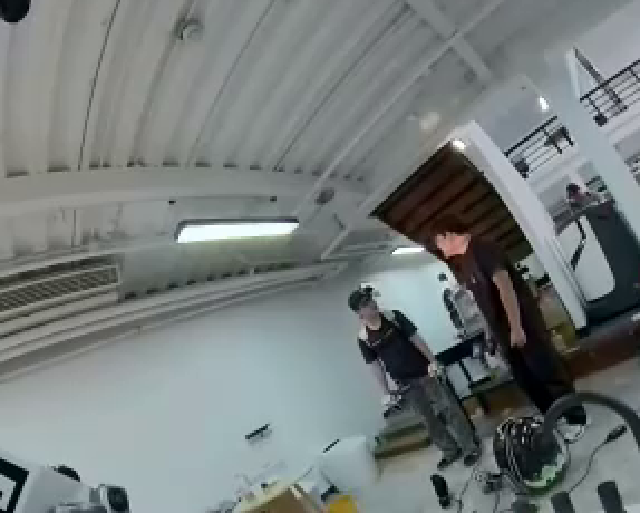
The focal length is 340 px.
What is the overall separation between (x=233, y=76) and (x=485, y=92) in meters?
2.027

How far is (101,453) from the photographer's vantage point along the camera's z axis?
2119 millimetres

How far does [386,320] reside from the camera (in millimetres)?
2384

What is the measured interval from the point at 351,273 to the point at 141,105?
12.368ft

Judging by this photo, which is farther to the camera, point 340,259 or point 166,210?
point 340,259

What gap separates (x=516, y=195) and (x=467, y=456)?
7.678ft

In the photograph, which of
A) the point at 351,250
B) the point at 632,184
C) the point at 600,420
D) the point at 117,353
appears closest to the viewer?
the point at 600,420

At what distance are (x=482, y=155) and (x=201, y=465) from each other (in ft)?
12.277

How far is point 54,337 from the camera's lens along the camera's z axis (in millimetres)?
2144

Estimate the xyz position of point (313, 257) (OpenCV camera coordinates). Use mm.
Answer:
(-85, 11, 4359)

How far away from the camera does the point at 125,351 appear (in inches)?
109.01

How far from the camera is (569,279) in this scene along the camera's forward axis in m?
2.565

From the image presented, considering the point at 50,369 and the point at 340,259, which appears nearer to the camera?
the point at 50,369

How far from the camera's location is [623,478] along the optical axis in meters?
0.914

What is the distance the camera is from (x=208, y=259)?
3.224 metres

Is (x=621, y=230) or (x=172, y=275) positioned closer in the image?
(x=621, y=230)

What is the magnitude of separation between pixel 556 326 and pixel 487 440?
3.772 feet

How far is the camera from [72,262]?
2172 mm

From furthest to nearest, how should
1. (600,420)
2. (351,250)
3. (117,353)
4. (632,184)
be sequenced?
(351,250) > (117,353) > (632,184) > (600,420)

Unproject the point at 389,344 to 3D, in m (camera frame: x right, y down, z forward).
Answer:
(0.497, 0.615, 2.336)

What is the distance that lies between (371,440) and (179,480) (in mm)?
2214

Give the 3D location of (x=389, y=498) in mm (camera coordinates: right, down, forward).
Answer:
(538, 1860, 2133)

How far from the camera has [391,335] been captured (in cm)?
233.9
